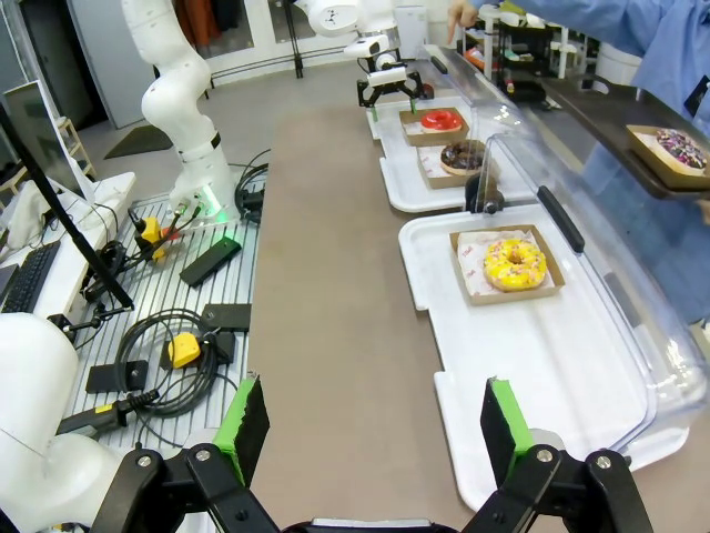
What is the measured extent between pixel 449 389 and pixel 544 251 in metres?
0.269

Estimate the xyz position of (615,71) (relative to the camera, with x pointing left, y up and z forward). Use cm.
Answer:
(-208.9, 164.3, 245.8)

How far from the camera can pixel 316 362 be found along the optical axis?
1.700 feet

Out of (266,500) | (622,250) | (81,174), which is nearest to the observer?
(622,250)

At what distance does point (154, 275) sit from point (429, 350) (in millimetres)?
697

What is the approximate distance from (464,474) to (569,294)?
308mm

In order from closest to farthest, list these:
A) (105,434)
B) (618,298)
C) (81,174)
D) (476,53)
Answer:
(618,298)
(105,434)
(81,174)
(476,53)

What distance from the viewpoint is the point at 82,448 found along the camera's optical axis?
0.345m

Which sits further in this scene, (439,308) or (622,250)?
(439,308)

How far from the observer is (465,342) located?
500mm

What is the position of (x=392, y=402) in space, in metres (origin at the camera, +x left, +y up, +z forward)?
(-0.044, -0.152, 0.467)

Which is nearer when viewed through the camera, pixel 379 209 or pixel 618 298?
pixel 618 298

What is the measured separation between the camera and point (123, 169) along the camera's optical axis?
10.013ft

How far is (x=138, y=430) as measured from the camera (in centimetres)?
60.9

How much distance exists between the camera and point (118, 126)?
3.775 m

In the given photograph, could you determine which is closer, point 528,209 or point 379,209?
point 528,209

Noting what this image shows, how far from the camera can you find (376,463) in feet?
1.367

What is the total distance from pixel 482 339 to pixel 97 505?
0.510m

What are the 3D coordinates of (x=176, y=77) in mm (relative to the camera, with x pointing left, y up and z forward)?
(399, 442, 760)

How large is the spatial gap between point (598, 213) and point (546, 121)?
2.849 metres

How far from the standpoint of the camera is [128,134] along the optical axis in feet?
11.924

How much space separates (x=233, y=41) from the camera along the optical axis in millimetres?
3772

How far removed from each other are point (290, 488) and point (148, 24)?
0.888 m
